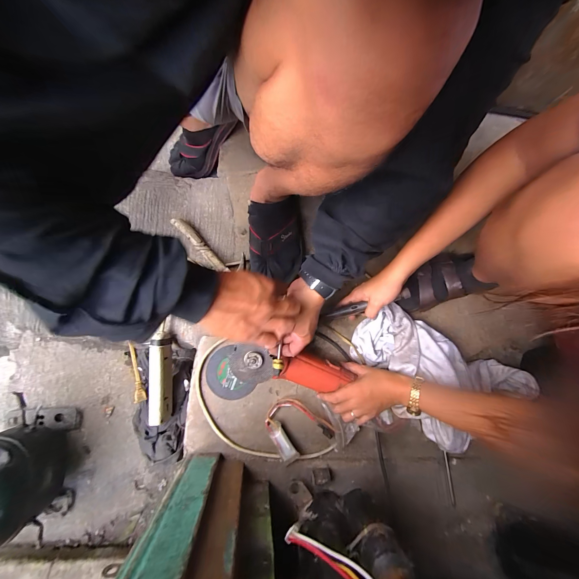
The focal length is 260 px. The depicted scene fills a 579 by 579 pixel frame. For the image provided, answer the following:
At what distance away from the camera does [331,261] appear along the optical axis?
36.4 centimetres

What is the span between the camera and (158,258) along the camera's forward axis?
0.242 meters

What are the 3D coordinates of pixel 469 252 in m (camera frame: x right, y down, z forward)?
(0.425, -0.088, 0.612)

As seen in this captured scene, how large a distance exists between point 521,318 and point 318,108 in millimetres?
704

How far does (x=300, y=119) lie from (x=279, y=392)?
0.474 meters

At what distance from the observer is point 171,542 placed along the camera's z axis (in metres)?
0.281

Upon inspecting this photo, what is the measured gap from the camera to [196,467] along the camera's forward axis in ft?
1.437

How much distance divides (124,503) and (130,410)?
0.183 metres

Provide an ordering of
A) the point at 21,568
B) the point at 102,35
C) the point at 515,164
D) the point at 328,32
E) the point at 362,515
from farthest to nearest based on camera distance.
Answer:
the point at 21,568 > the point at 362,515 > the point at 515,164 > the point at 102,35 > the point at 328,32

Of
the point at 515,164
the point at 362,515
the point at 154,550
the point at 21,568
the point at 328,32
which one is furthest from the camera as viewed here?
the point at 21,568

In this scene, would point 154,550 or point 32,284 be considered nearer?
point 32,284

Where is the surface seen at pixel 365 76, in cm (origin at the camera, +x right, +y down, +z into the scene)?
(4.1, -11.7, 14.2)

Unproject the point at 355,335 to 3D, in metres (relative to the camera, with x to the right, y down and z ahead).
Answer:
(0.142, 0.100, 0.559)

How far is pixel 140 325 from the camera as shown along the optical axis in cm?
23.8

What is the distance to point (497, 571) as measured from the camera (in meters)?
0.485

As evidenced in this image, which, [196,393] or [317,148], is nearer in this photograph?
[317,148]

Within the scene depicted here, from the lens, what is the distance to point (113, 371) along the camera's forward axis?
58.3 cm

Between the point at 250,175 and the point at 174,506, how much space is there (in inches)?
23.93

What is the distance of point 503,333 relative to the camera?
0.608 metres

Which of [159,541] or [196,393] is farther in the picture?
[196,393]

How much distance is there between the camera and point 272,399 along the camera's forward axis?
52.4cm

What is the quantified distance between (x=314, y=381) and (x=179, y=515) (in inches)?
10.51

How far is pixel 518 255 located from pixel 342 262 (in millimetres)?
184
